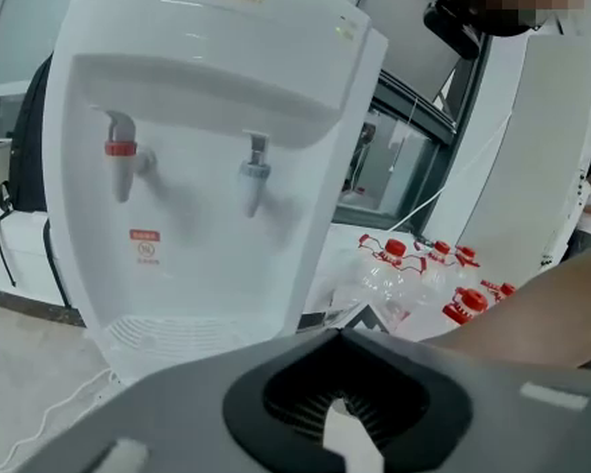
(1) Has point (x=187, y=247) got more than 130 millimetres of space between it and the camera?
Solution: yes
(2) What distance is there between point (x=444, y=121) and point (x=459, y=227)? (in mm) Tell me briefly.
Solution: Roughly 614 millimetres.
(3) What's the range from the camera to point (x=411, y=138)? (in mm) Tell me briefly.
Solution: Looks like 1052 millimetres.
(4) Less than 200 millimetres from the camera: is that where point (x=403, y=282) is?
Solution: no
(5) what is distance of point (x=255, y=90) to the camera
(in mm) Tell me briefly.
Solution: It's roughly 147 millimetres from the lens.
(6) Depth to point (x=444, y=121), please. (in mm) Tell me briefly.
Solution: Maybe 832 millimetres.
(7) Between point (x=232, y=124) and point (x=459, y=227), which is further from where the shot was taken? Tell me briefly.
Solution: That's point (x=459, y=227).
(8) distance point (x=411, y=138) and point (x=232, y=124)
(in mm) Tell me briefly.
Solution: roughly 1278 millimetres
